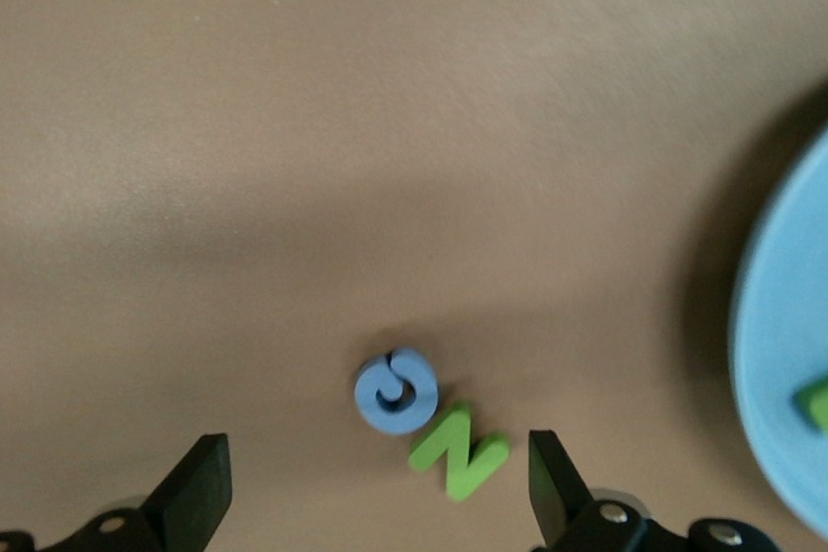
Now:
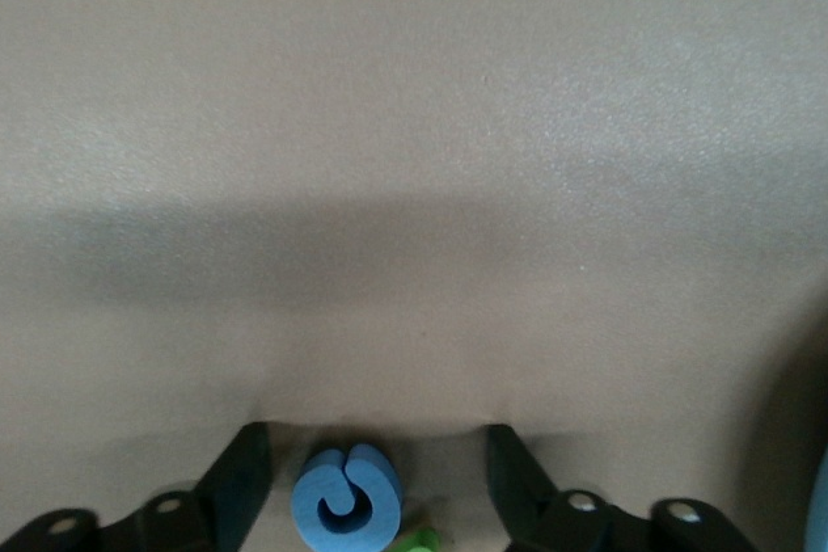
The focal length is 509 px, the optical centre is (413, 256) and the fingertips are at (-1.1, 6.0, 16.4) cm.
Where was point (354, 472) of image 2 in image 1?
[398, 368]
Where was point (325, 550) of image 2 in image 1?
[386, 426]
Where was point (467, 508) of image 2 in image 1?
[486, 379]
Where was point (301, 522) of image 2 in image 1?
[365, 409]
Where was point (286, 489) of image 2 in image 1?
[348, 387]
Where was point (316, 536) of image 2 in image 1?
[378, 418]
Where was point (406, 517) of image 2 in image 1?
[442, 392]
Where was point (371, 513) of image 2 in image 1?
[415, 395]
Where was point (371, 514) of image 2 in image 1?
[415, 396]
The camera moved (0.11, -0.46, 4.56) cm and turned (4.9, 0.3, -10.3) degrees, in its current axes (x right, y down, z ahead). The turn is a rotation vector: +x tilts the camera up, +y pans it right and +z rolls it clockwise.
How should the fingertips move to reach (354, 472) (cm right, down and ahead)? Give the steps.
Match in image 1: (398, 368)
Lens distortion: small
With the camera's turn undone = (398, 368) rotated by (-4.9, -0.3, 10.3) degrees = (371, 410)
Disparity in y = 410 - 472 = -62 px
Pixels from centre = 410 - 256 = 154 px
Depth = (focal length × move down - pixels from centre × move ahead) / disparity = (509 × (-0.46) - 154 × 4.56) / (-62) = (-234.14 - 702.24) / (-62) = -936.38 / (-62) = 15.1 cm
Right of the camera = (x - centre x) × depth / focal length = (354 - 413) × 15.1 / 509 = -1.8 cm
Down from the camera = (y - centre y) × depth / focal length = (472 - 256) × 15.1 / 509 = 6.4 cm
From the fingertips = (right, down, depth) - fingertips = (-1.8, 6.4, 15.1) - (-1.1, 6.0, 16.4) = (-0.7, 0.4, -1.3) cm
Between the fingers? yes
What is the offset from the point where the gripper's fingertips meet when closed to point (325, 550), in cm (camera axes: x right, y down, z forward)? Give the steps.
Match in image 1: (386, 426)
Lens distortion: small
With the camera's turn undone = (386, 426) rotated by (-4.9, -0.3, 10.3) degrees = (347, 468)
Disparity in y = 468 - 550 = -82 px
Pixels from centre = 468 - 256 = 212 px
Depth = (focal length × move down - pixels from centre × move ahead) / disparity = (509 × (-0.46) - 212 × 4.56) / (-82) = (-234.14 - 966.72) / (-82) = -1200.86 / (-82) = 14.6 cm
Right of the camera = (x - centre x) × depth / focal length = (325 - 413) × 14.6 / 509 = -2.5 cm
Down from the camera = (y - centre y) × depth / focal length = (550 - 256) × 14.6 / 509 = 8.4 cm
From the fingertips = (right, down, depth) - fingertips = (-2.5, 8.4, 14.6) - (-1.1, 6.0, 16.4) = (-1.4, 2.4, -1.8) cm
Between the fingers? no
